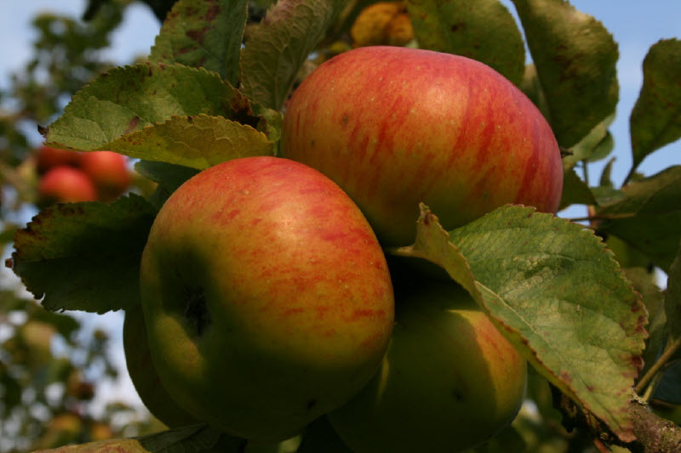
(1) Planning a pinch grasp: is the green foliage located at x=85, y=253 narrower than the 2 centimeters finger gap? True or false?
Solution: false
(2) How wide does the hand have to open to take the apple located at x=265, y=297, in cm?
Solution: 7.1 centimeters
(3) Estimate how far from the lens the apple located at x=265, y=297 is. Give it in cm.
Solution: 24.0 centimeters
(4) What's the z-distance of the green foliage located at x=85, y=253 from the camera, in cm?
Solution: 30.7 centimeters
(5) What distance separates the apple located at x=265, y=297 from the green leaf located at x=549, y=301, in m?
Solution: 0.071 meters
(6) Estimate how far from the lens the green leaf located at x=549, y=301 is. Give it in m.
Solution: 0.245 meters
